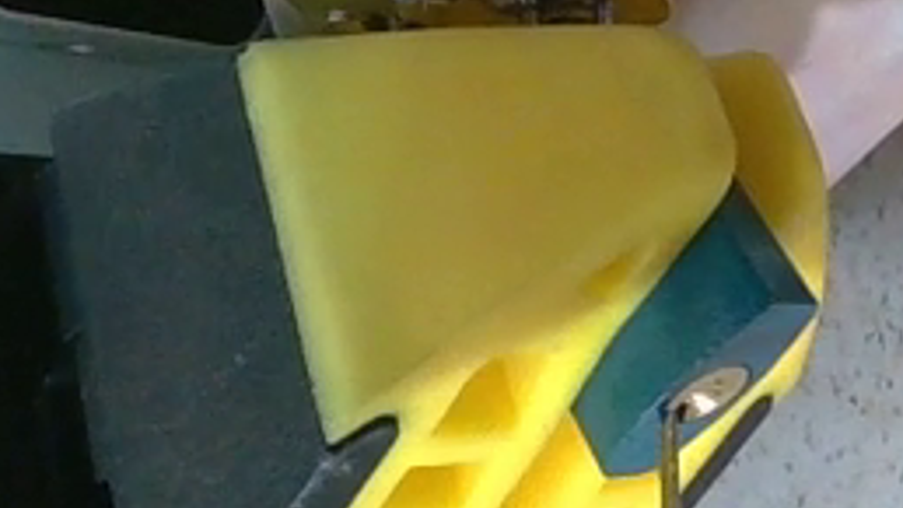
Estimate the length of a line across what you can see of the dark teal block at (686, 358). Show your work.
True span ≈ 2.5 cm
Edge pixels: (600, 467), (779, 243)
Span in pixels = √((779 - 600)² + (467 - 243)²) = 287 px
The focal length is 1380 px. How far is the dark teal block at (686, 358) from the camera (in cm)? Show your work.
Distance = focal length × true span / span in pixels = 1380 × 2.5 / 287 = 12.0 cm
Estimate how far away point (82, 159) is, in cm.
13.1
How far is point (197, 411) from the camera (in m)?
0.11
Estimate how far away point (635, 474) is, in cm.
13.4
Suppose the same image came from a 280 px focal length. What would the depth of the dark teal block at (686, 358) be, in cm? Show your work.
Distance = focal length × true span / span in pixels = 280 × 2.5 / 287 = 2.4 cm
